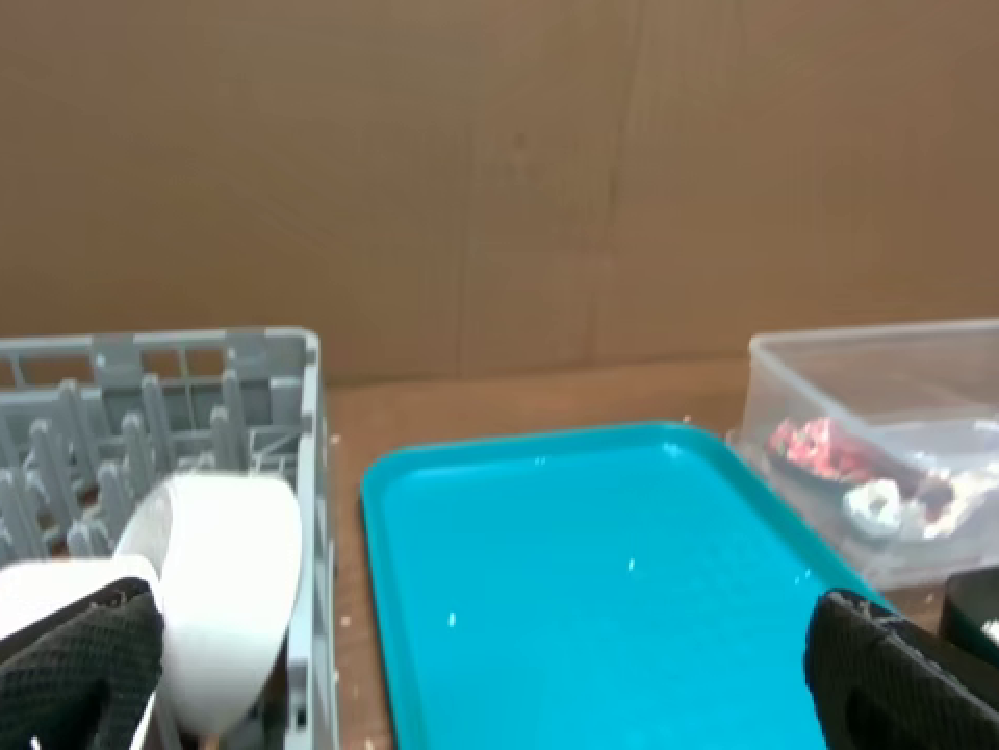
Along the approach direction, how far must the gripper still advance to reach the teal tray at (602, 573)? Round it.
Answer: 27 centimetres
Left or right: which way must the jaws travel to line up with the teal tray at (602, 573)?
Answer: right
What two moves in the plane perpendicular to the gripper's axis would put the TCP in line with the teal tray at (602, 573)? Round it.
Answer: 8 centimetres to the right and 24 centimetres down
